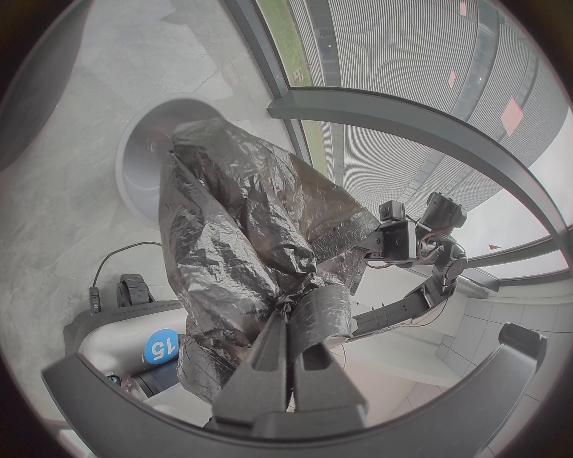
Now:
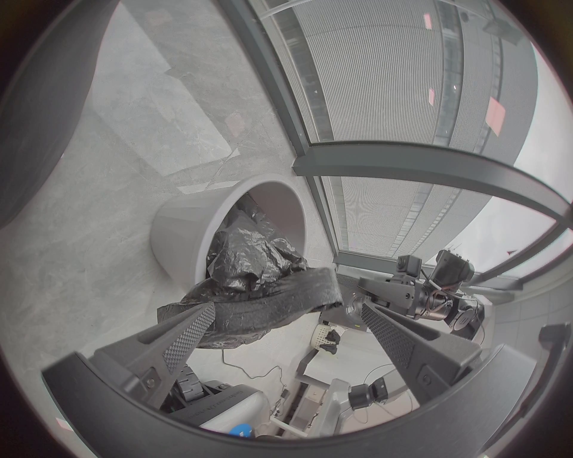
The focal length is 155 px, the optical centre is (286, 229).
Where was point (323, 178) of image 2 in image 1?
[303, 124]
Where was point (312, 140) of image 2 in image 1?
[292, 84]
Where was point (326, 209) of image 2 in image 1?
[307, 159]
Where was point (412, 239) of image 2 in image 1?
hidden
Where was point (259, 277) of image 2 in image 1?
moved
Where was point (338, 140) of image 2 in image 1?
[317, 86]
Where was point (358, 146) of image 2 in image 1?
[336, 92]
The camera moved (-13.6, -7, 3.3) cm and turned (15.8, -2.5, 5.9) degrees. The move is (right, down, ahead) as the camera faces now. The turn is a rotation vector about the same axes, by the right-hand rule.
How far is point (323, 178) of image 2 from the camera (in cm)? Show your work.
In image 1: (303, 124)
Lens distortion: too large to triangulate
Depth ≈ 90.1 cm
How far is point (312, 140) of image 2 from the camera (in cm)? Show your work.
In image 1: (292, 84)
Lens distortion: too large to triangulate
Depth ≈ 69.1 cm
